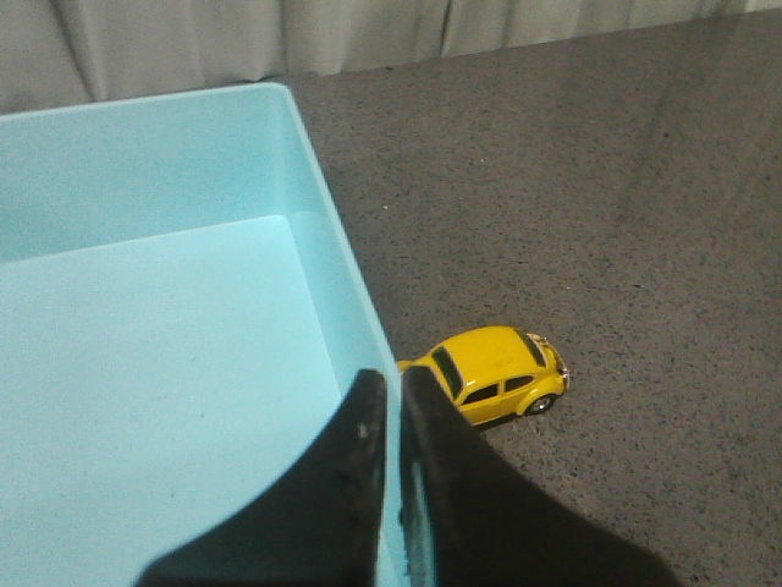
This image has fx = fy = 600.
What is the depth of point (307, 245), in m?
0.371
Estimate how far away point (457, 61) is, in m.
0.644
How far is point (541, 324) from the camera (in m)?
0.384
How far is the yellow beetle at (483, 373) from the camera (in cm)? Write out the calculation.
Physical span ≈ 4.8 cm
Endpoints: (476, 329), (492, 420)
Span in pixels = √((492 − 476)² + (420 − 329)²) = 92 px
Depth = focal length × physical span / span in pixels = 600 × 4.8 / 92 = 31.3 cm
